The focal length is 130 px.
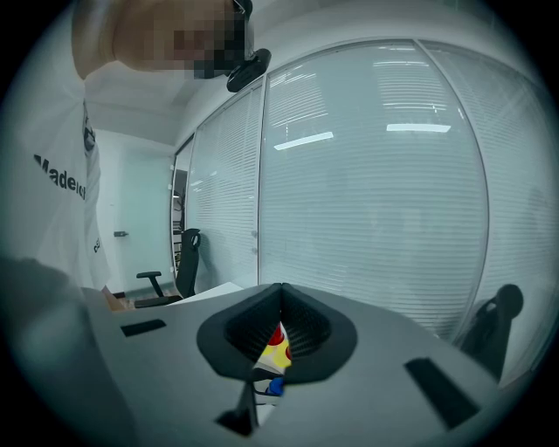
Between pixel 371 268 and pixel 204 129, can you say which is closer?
pixel 371 268

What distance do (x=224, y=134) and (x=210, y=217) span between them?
0.697 metres

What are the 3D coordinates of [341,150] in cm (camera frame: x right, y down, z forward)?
(25.0, -29.4, 47.5)

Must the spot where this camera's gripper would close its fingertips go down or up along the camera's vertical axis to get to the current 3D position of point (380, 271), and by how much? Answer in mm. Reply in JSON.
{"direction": "down", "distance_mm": 131}

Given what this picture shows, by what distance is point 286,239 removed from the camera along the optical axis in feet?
2.042

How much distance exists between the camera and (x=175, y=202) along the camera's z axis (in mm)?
1778

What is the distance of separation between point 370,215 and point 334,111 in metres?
0.492

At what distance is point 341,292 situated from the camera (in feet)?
1.586

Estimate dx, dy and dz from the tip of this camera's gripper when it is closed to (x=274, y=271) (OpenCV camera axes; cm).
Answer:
(-2.2, 20.2, 55.7)

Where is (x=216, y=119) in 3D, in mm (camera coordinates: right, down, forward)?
(-622, -1004, 1018)

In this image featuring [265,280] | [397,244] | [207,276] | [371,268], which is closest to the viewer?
[397,244]

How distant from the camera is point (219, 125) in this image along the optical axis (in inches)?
38.25

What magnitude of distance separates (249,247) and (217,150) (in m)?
0.850

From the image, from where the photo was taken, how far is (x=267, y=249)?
2.243ft

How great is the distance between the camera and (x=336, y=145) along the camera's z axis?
1.589 ft

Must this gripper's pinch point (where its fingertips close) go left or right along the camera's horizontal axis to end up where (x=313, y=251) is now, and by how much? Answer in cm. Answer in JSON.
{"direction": "right", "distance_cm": 14.9}

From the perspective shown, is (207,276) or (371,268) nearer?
(371,268)

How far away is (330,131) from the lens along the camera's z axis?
49.4 centimetres

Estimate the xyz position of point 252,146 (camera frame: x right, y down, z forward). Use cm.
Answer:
(-17.0, -47.3, 74.6)

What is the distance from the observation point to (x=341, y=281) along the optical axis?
1.590 ft

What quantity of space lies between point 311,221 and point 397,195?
348 mm

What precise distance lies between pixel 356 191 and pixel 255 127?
0.726 m

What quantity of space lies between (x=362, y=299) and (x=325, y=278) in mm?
173

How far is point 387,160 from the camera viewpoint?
37.8 centimetres

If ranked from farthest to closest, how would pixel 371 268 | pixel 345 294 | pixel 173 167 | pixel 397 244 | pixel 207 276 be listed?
pixel 173 167
pixel 207 276
pixel 345 294
pixel 371 268
pixel 397 244

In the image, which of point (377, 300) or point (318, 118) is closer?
point (377, 300)

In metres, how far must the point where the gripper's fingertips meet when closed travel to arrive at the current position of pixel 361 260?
0.470
